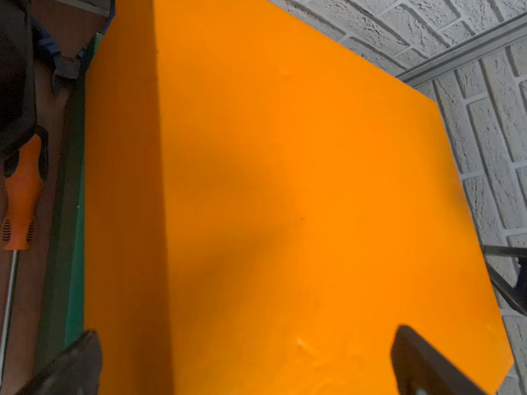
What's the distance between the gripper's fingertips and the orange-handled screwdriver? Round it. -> 25 cm
